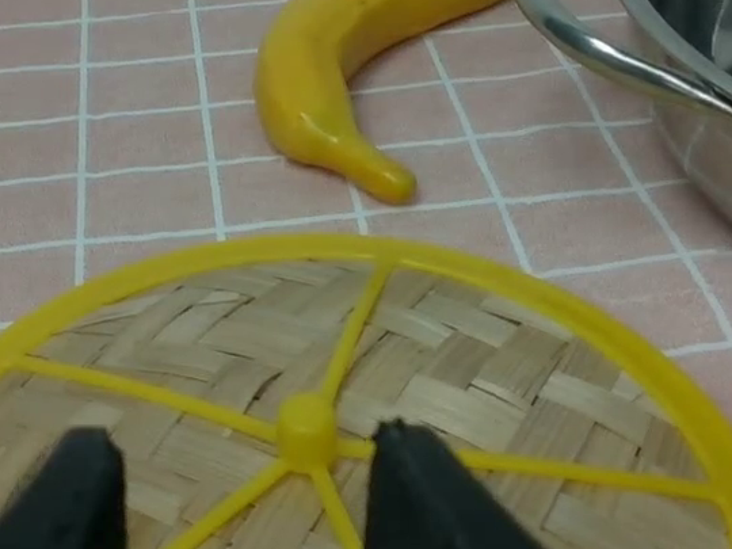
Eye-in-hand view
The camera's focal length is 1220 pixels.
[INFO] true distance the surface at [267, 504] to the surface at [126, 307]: 10 centimeters
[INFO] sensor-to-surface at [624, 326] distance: 37 centimeters
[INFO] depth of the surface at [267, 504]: 28 centimeters
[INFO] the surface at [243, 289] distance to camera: 35 centimeters
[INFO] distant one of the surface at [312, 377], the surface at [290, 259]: the surface at [290, 259]
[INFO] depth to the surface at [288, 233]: 38 centimeters
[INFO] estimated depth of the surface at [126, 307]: 35 centimeters
